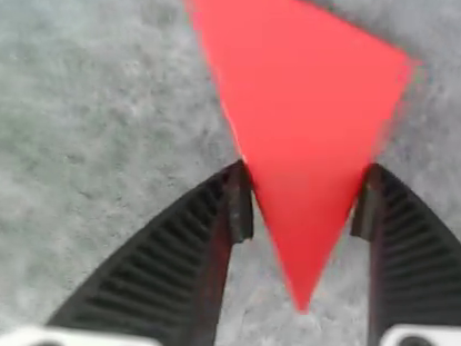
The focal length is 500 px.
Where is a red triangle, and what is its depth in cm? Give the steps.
Pixel: (311, 87)
Edges: (231, 127), (409, 59)
Size in the image = sqrt((409 - 231)^2 + (127 - 59)^2) = 191 px
True size ≈ 5.0 cm
Distance from the camera = focal length * true size / size in the image = 500 * 5.0 / 191 = 13.1 cm
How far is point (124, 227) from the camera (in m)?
0.176
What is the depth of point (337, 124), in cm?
12.8
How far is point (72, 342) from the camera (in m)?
0.073
